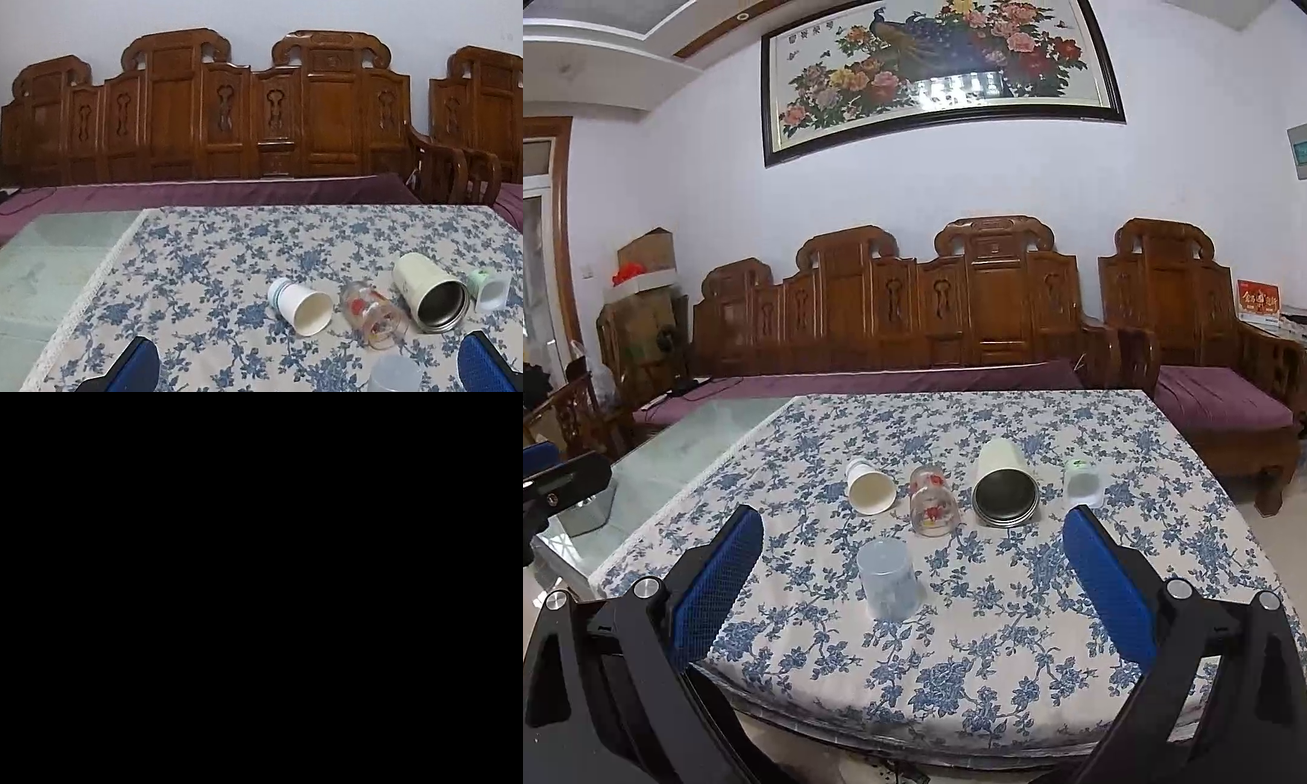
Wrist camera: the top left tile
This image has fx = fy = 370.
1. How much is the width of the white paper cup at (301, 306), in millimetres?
About 59 mm
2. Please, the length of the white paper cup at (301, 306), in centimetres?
About 10.3 cm
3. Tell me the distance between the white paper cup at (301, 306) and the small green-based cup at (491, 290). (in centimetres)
About 32.3 cm
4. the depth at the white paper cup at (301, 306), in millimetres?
About 508 mm
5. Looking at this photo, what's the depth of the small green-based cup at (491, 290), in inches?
About 22.4 in
